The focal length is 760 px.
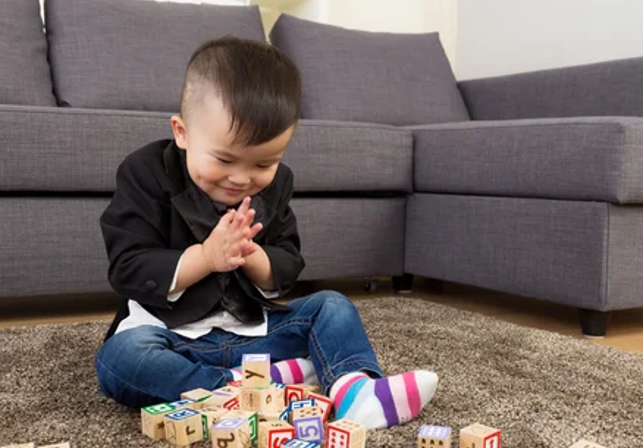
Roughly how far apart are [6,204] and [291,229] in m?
0.89

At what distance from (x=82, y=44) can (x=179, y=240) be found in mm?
1479

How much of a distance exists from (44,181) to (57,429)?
0.99 meters

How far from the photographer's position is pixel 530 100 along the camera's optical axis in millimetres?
2930

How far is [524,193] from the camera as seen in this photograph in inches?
76.9

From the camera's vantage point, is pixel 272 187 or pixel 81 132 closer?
pixel 272 187

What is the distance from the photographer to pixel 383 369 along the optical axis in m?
1.38

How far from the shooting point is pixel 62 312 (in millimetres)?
2059

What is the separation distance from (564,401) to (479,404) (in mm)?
147

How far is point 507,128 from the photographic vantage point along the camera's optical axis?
202 cm

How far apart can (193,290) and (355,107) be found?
1723 mm

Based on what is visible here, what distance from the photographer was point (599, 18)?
332 cm

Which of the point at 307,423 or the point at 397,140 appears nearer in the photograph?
the point at 307,423

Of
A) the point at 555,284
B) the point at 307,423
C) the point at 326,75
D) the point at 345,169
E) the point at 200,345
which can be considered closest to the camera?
the point at 307,423

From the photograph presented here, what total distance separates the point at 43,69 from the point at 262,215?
4.84 feet

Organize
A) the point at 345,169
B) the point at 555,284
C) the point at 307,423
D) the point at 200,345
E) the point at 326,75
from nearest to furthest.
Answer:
the point at 307,423 → the point at 200,345 → the point at 555,284 → the point at 345,169 → the point at 326,75

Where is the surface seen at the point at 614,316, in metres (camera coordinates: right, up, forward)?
(0.82, -0.26, 2.12)

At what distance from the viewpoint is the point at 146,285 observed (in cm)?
113

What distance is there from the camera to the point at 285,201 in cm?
133

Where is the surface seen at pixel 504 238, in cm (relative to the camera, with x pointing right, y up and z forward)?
(48, -4, 200)

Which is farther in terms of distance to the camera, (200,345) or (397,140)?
(397,140)

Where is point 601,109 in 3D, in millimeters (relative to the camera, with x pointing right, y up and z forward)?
(974, 398, 2654)

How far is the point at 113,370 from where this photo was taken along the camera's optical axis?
1.10 meters
